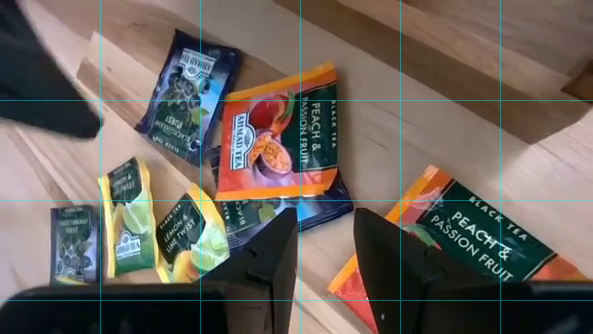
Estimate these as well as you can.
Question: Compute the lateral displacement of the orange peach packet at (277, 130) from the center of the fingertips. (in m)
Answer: Left 0.024m

